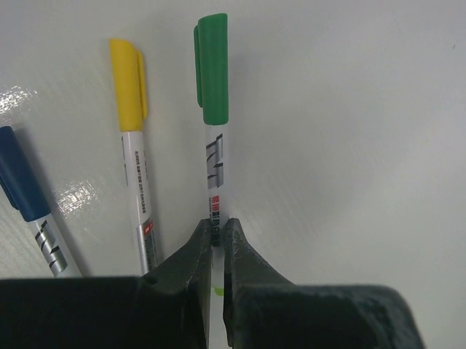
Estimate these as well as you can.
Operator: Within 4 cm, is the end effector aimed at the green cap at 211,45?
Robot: No
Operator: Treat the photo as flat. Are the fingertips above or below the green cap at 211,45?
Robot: Below
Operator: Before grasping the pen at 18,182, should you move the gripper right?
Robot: No
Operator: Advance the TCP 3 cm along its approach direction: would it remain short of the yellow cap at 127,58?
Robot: Yes
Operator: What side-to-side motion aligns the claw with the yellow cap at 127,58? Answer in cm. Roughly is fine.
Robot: left 4
